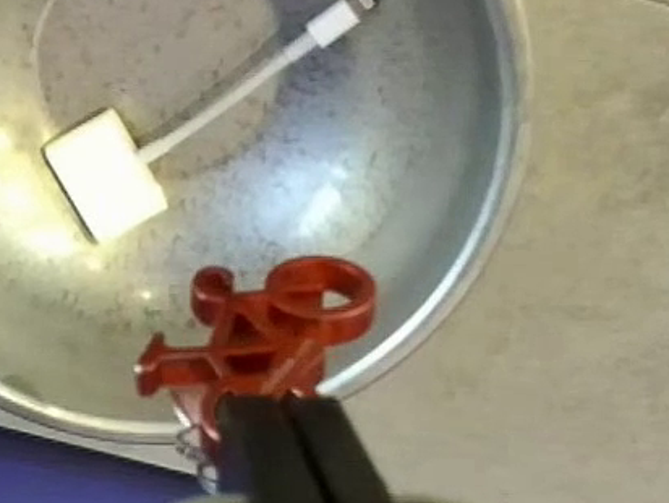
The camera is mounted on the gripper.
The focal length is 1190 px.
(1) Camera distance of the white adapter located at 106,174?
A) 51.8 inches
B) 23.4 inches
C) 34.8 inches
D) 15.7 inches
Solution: D) 15.7 inches
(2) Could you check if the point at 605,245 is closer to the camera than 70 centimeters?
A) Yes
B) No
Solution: A) Yes
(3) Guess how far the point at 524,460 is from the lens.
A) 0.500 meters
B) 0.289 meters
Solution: A) 0.500 meters
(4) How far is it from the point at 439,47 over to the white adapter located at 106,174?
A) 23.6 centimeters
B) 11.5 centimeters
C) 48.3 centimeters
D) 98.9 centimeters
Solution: B) 11.5 centimeters
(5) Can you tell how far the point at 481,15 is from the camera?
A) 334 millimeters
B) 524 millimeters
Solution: A) 334 millimeters
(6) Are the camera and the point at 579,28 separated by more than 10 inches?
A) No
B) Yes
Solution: B) Yes
